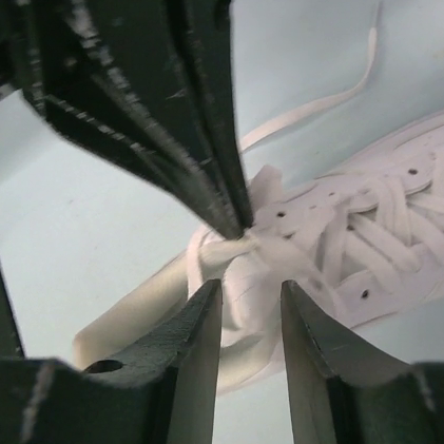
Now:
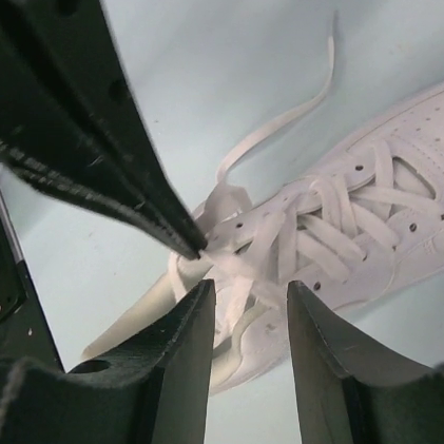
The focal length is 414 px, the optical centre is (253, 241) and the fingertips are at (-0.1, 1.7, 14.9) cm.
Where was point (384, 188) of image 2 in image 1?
[440, 197]
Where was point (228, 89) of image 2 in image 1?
[257, 66]
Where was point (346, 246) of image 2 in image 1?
[403, 254]
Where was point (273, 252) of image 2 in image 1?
[317, 250]
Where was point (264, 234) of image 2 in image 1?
[309, 229]
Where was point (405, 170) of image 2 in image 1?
out of view
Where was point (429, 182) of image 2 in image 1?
out of view
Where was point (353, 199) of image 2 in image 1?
[409, 205]
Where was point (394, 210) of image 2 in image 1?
out of view
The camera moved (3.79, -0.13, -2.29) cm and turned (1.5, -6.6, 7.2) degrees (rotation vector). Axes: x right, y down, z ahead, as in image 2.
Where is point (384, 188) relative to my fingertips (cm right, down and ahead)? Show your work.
Same point in image 1: (440, 197)
Lens distortion: small
Corrected for the turn = (440, 197) rotated by (-1.5, 6.6, -7.2) degrees = (493, 178)
Parallax in x = 493 - 384 = 109 px
Pixels from centre = 493 - 253 = 240 px
Depth = (focal length · move right - pixels from centre · move ahead) / parallax = (414 · 3.79 - 240 · (-2.29)) / 109 = (1569.06 - (-549.6)) / 109 = 2118.66 / 109 = 19.4 cm
Right of the camera = (x - centre x) · depth / focal length = (384 - 253) · 19.4 / 414 = 6.1 cm
Down from the camera = (y - centre y) · depth / focal length = (188 - 241) · 19.4 / 414 = -2.5 cm
Offset = (right, down, depth) - fingertips = (6.1, -2.5, 19.4) - (-0.1, 1.7, 14.9) = (6.2, -4.2, 4.5) cm
Between the fingers? no
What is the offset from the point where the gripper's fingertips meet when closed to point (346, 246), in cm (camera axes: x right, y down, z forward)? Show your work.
Same point in image 1: (403, 254)
Lens distortion: small
Corrected for the turn = (403, 254) rotated by (-1.5, 6.6, -7.2) degrees = (461, 243)
Parallax in x = 461 - 346 = 115 px
Pixels from centre = 461 - 253 = 208 px
Depth = (focal length · move right - pixels from centre · move ahead) / parallax = (414 · 3.79 - 208 · (-2.29)) / 115 = (1569.06 - (-476.32)) / 115 = 2045.38 / 115 = 17.8 cm
Right of the camera = (x - centre x) · depth / focal length = (346 - 253) · 17.8 / 414 = 4.0 cm
Down from the camera = (y - centre y) · depth / focal length = (246 - 241) · 17.8 / 414 = 0.2 cm
Offset = (right, down, depth) - fingertips = (4.0, 0.2, 17.8) - (-0.1, 1.7, 14.9) = (4.1, -1.5, 2.9) cm
Between the fingers? no
